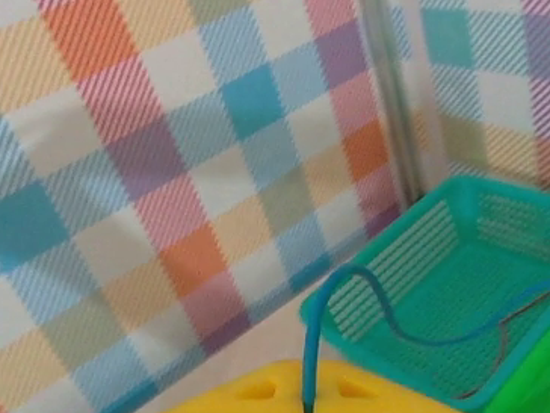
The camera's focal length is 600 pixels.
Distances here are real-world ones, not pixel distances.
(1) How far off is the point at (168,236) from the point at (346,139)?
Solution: Approx. 33.5 cm
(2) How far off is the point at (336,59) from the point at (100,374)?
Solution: Approx. 57.7 cm
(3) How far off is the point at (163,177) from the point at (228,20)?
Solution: Approx. 23.1 cm
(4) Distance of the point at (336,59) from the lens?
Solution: Approx. 91.5 cm
